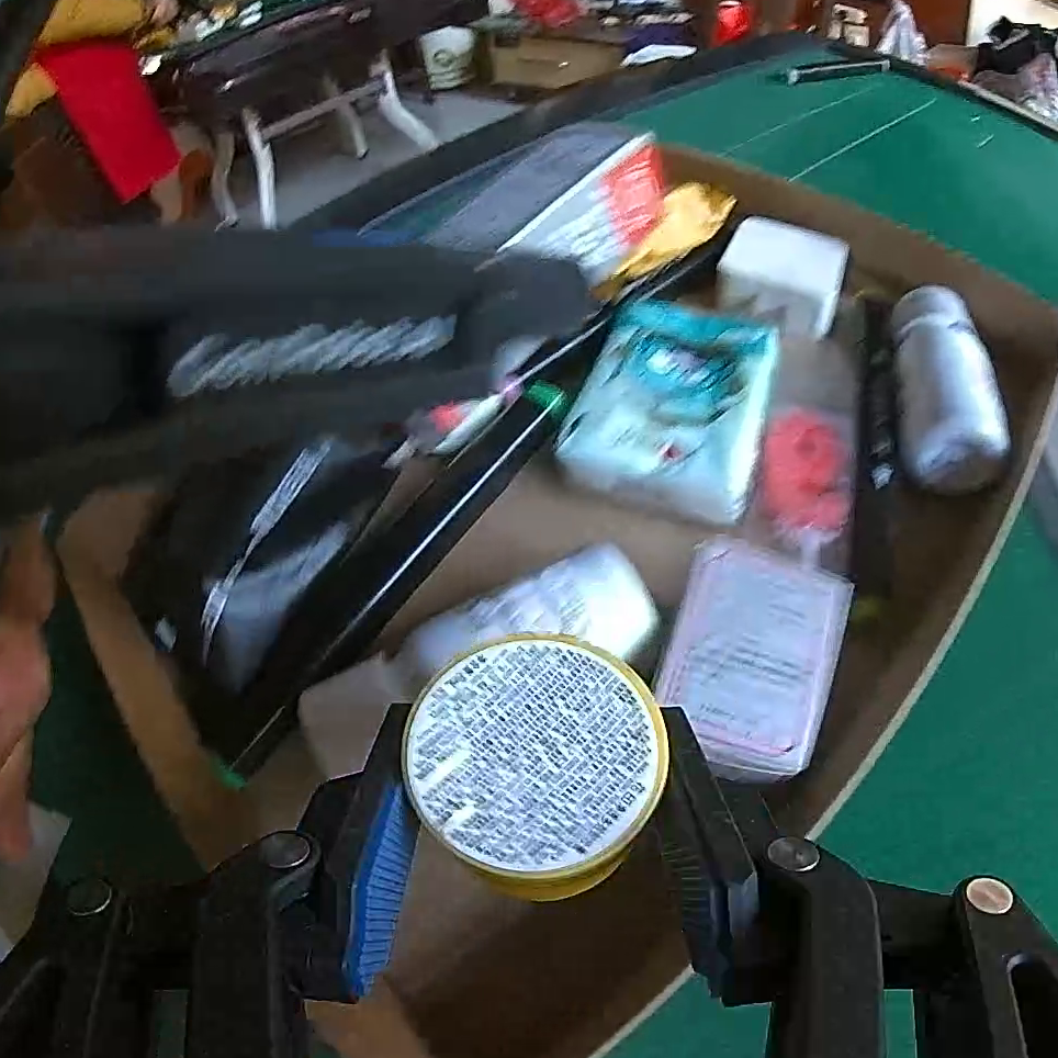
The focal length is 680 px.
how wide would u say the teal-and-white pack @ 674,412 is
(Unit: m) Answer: I'd say 0.053 m.
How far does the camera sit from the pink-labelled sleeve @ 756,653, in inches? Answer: Roughly 5.1 in.
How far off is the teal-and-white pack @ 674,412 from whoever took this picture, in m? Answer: I'd estimate 0.183 m.
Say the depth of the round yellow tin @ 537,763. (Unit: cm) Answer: Around 9.7 cm.
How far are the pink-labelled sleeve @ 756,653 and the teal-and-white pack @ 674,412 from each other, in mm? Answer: Roughly 80 mm.
